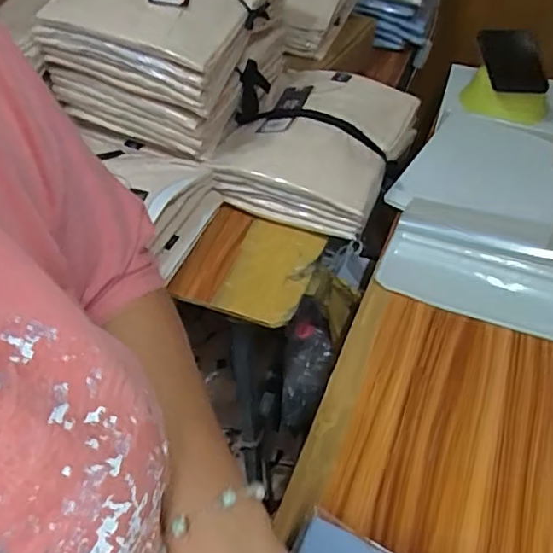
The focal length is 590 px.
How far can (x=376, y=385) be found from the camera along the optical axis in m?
0.60

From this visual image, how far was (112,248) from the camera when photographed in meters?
0.33

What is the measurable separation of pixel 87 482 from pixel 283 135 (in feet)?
1.93

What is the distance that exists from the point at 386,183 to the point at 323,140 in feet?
0.35

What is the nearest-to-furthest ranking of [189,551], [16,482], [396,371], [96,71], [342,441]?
[16,482] → [189,551] → [342,441] → [396,371] → [96,71]

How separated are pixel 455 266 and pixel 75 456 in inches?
23.31

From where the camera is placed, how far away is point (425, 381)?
60.9 centimetres

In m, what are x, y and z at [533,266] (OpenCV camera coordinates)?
(0.299, -0.012, 0.687)

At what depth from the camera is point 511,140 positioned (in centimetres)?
89.7

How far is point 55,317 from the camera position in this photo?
204 mm

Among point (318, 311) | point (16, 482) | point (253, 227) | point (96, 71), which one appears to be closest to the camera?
point (16, 482)

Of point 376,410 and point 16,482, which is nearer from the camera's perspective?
point 16,482

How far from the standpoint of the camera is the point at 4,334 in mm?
191

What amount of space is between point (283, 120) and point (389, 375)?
360 millimetres

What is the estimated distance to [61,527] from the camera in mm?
199

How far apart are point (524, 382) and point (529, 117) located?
1.547 ft

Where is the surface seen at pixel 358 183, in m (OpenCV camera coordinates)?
(0.096, -0.109, 0.686)

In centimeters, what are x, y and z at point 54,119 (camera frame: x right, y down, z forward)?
(-10.6, -7.5, 27.7)

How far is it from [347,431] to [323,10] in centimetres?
64.1

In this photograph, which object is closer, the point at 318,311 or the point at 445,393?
the point at 445,393

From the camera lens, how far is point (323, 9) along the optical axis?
0.89 metres

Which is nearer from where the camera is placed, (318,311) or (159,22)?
(159,22)

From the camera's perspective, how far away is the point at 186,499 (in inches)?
11.07
